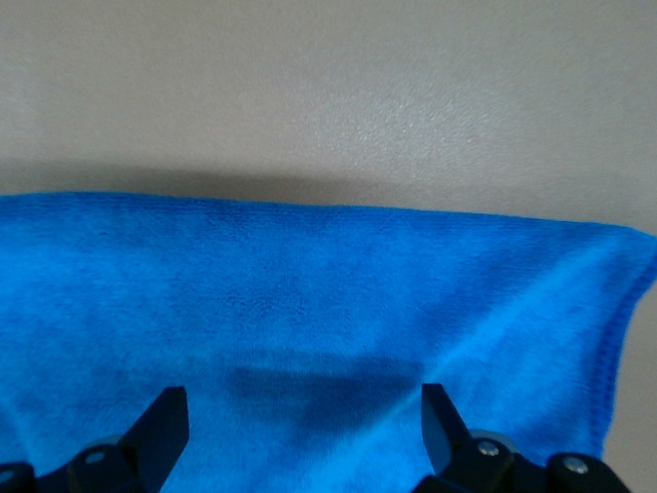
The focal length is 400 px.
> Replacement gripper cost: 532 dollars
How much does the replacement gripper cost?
532 dollars
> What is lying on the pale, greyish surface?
A blue cloth
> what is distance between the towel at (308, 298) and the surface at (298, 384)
37mm
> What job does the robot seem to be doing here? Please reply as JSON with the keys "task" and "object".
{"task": "handling or folding a cloth", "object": "blue cloth"}
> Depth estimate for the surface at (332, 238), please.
153mm
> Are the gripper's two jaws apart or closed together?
The two jaws are apart, with a wide gap between them.
